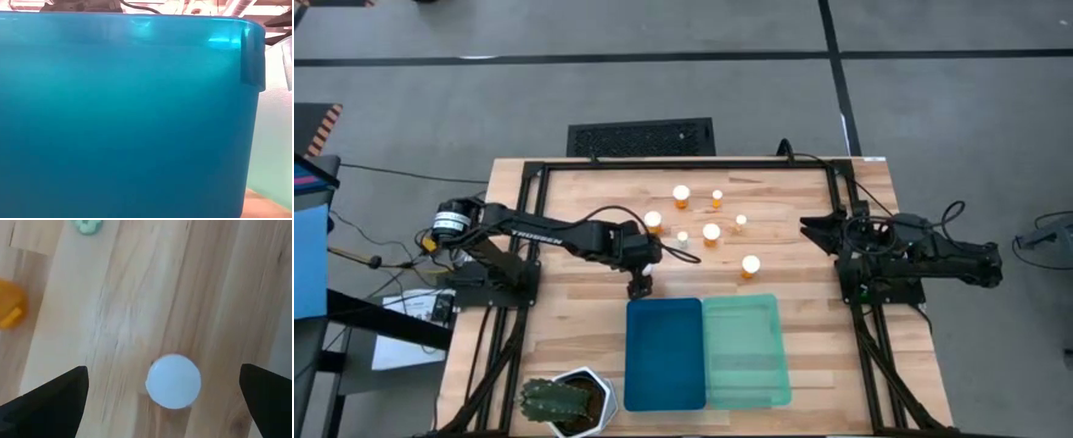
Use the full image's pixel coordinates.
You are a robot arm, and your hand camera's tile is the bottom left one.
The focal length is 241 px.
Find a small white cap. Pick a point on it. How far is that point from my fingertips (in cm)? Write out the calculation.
Where the fingertips would meet: pixel (163, 375), depth ≈ 11.0 cm
Small white cap: pixel (173, 382), depth ≈ 11.0 cm
Ahead = object depth - fingertip depth = 11.0 - 11.0 = 0.0 cm
Right of the fingertips ≈ 0.5 cm
Down from the fingertips ≈ 0.3 cm
Distance = √(ahead² + right² + down²) = √(0.0² + 0.5² + 0.3²) = 0.6 cm
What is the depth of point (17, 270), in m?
0.19
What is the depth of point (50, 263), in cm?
18.3
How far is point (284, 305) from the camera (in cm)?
16.8
